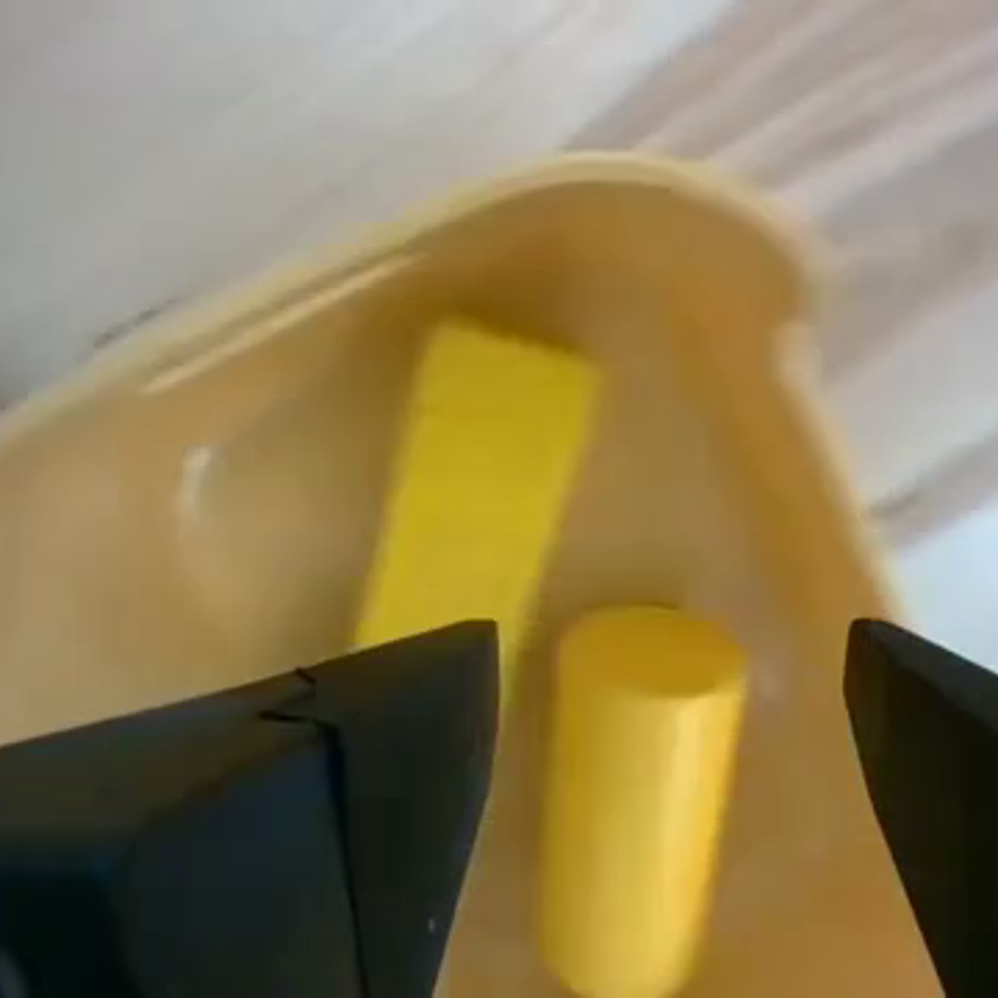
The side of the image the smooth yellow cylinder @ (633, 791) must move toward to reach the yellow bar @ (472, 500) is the left.
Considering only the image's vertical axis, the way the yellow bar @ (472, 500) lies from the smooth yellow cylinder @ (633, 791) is up.
